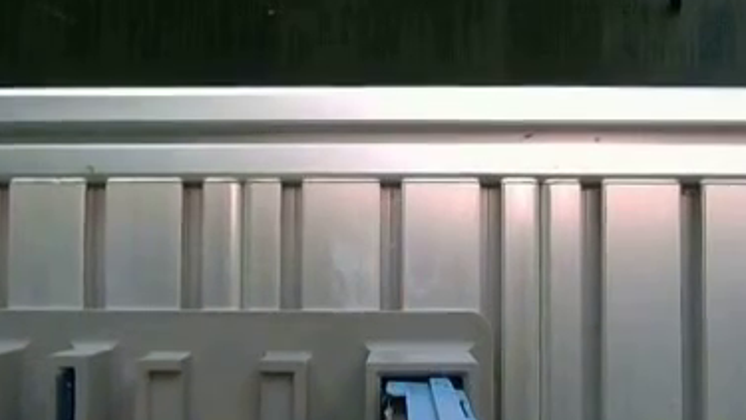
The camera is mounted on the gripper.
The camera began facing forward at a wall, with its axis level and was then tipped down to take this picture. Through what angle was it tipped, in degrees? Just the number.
85

